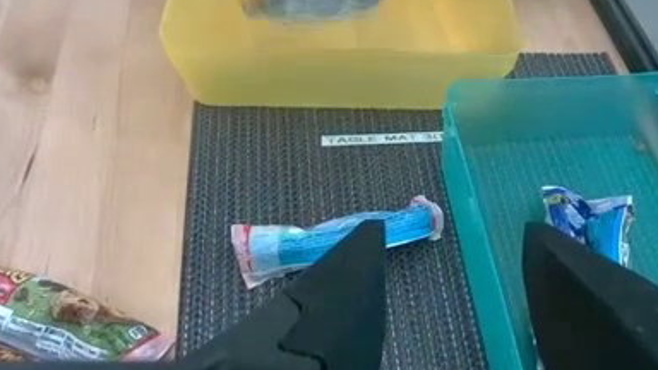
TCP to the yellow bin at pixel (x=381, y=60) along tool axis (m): 0.301
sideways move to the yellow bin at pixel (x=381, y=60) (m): left by 0.028
